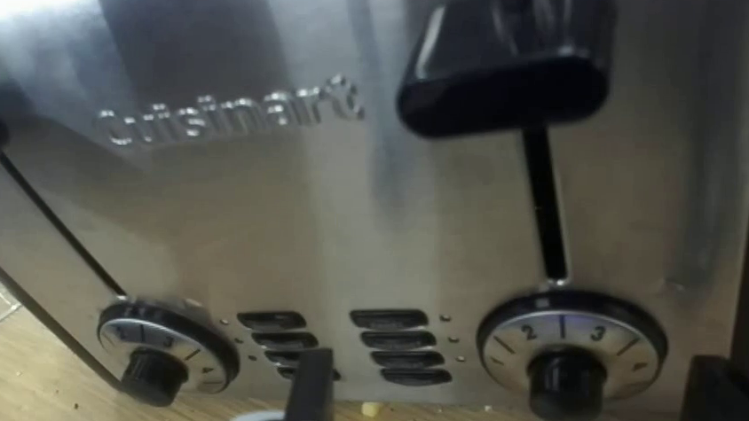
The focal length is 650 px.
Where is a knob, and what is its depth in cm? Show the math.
Pixel: (567, 384)
Edge pixels: (530, 386), (603, 386)
Size in pixels = 603 - 530 = 73 px
True size ≈ 1.9 cm
Depth = focal length * true size / size in pixels = 650 * 1.9 / 73 = 16.9 cm
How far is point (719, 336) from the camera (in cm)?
16.6
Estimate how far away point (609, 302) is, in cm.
16.4
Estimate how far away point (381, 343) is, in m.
0.202
